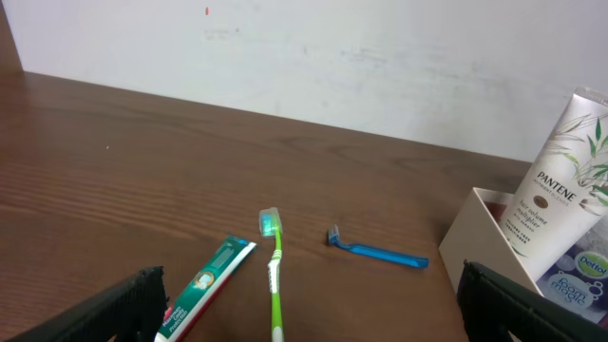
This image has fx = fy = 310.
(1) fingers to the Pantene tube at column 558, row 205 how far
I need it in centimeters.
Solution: Roughly 23.0 cm
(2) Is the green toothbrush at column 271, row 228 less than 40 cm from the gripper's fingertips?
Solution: Yep
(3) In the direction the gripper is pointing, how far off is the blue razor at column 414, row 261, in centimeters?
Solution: Roughly 18.3 cm
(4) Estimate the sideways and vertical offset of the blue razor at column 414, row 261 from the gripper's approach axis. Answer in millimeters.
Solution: Right: 116 mm; down: 159 mm
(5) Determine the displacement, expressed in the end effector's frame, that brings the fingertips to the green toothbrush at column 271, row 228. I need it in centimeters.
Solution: Left: 3.7 cm; down: 12.8 cm; forward: 20.0 cm
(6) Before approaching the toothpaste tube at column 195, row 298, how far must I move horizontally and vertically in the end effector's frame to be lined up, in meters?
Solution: Left: 0.086 m; down: 0.123 m
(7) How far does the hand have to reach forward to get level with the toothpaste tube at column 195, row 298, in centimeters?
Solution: Roughly 10.1 cm
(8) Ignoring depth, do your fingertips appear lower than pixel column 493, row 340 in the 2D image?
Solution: Nope
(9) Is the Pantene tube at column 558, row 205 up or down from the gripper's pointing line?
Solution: Down
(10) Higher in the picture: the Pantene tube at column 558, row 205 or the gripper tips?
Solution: The Pantene tube at column 558, row 205
